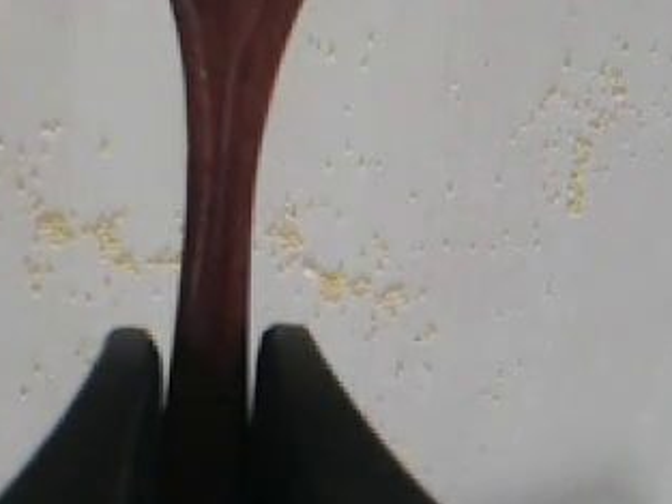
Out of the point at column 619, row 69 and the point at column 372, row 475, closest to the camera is the point at column 372, row 475.
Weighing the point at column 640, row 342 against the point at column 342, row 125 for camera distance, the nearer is the point at column 342, row 125.
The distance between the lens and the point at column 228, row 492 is 108 mm.
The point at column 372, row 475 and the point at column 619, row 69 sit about 243 mm from each other.
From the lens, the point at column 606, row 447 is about 385 mm away.
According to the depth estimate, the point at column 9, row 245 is 250 mm from the camera.
